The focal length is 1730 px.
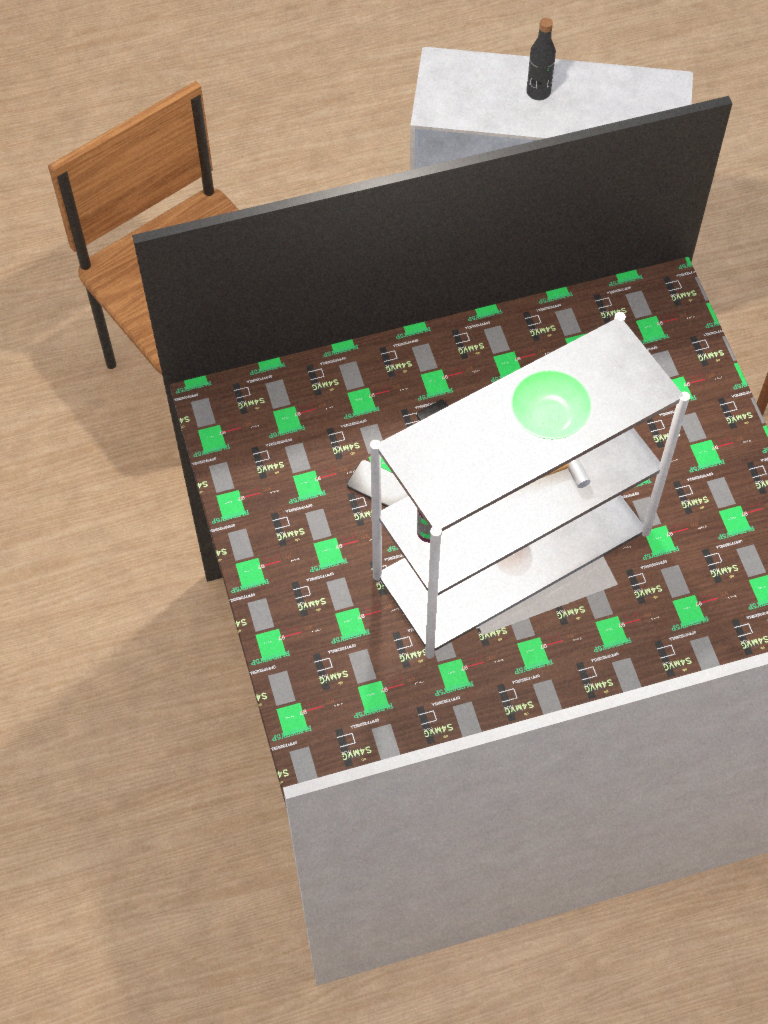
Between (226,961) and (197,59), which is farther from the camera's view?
(197,59)

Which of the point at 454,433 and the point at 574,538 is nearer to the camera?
the point at 454,433

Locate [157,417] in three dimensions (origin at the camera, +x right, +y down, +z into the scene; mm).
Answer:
(-614, -256, 4680)

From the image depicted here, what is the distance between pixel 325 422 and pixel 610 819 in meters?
0.992

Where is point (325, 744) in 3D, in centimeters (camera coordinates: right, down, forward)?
(-11.0, 43.6, 323.6)

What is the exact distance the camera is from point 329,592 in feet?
11.103

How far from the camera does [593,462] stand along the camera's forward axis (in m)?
3.216

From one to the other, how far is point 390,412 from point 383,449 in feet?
2.113

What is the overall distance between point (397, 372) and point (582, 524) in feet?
1.707

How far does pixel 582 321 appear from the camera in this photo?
12.083ft

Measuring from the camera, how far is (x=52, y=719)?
4.271 meters

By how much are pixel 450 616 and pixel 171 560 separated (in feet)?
4.345

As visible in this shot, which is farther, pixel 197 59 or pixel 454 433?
pixel 197 59

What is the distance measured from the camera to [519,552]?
340.7cm

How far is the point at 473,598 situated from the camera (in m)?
3.361

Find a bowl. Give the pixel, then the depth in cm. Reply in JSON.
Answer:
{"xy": [551, 404], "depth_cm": 297.8}

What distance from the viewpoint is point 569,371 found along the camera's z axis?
9.890 ft

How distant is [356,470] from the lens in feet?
11.493
